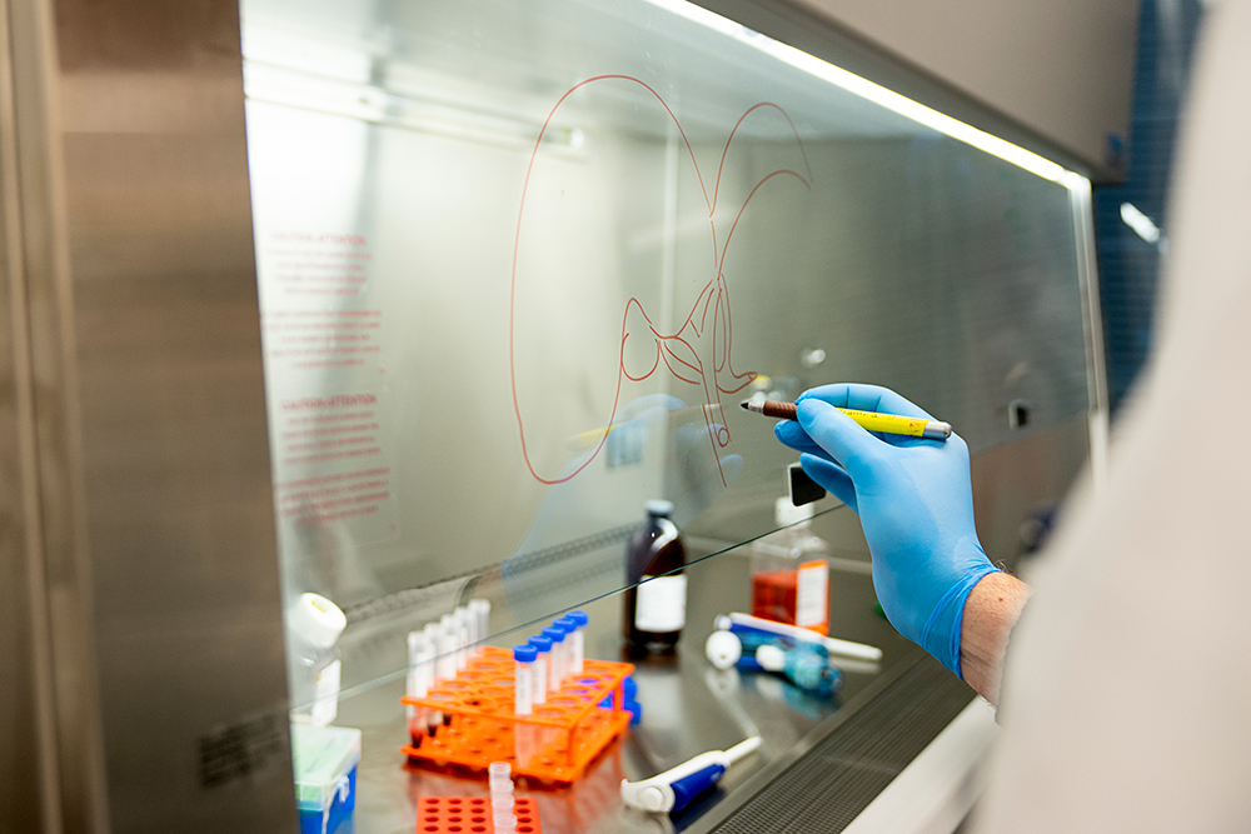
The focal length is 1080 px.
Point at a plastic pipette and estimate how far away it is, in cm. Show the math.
Pixel: (800, 635)
Edges: (718, 617), (881, 655)
Size in pixels = √((881 - 718)² + (655 - 617)²) = 167 px
True size ≈ 20.1 cm
Distance = focal length × true size / size in pixels = 1080 × 20.1 / 167 = 130.0 cm
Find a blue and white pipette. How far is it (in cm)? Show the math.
Pixel: (684, 779)
Edges: (627, 804), (759, 744)
Size in pixels = √((759 - 627)² + (804 - 744)²) = 145 px
True size ≈ 12.5 cm
Distance = focal length × true size / size in pixels = 1080 × 12.5 / 145 = 93.1 cm
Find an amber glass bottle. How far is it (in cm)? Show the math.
Pixel: (654, 584)
Edges: (651, 650), (659, 502)
Size in pixels = √((659 - 651)² + (650 - 502)²) = 148 px
True size ≈ 16.7 cm
Distance = focal length × true size / size in pixels = 1080 × 16.7 / 148 = 121.9 cm
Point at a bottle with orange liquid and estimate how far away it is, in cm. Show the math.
Pixel: (792, 572)
Edges: (785, 497), (796, 624)
Size in pixels = √((796 - 785)² + (624 - 497)²) = 127 px
True size ≈ 15.9 cm
Distance = focal length × true size / size in pixels = 1080 × 15.9 / 127 = 135.2 cm
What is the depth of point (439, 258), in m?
0.709
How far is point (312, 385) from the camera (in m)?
0.642
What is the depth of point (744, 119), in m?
0.906
